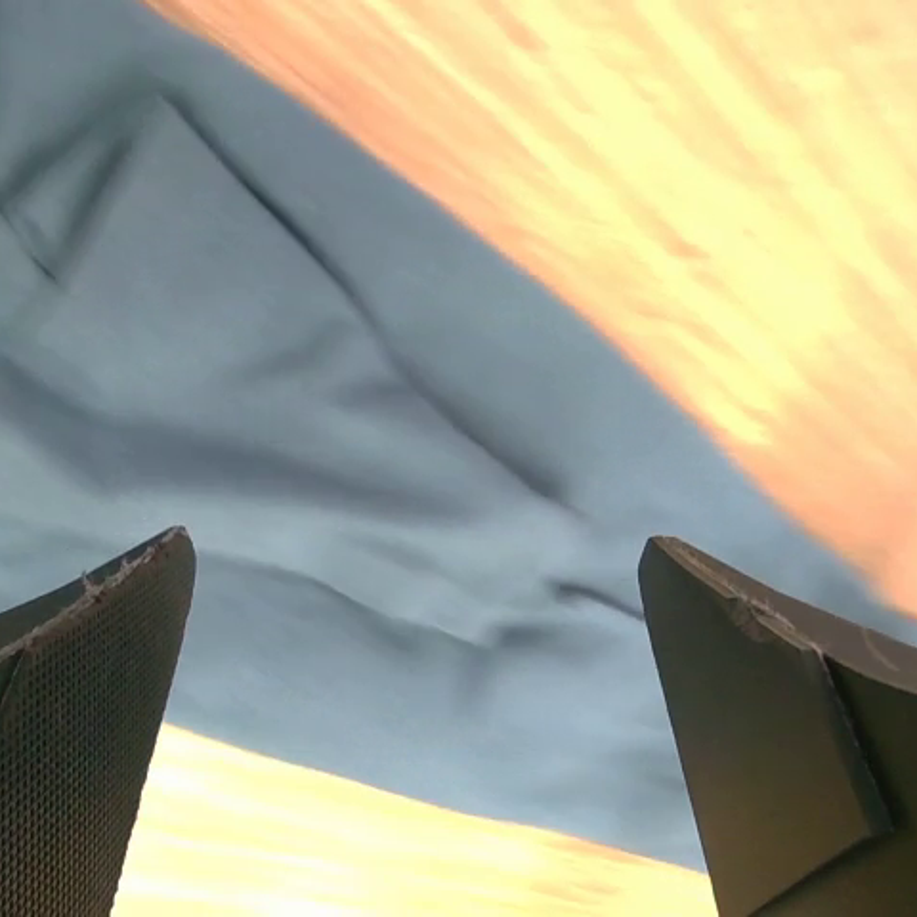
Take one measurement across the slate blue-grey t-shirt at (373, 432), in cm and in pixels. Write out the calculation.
Real size ≈ 21.1 cm
Endpoints: (274, 756), (441, 211)
Size in pixels = √((441 − 274)² + (756 − 211)²) = 570 px
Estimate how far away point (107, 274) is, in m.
0.21
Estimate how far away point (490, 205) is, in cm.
25.6
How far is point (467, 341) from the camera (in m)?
0.27
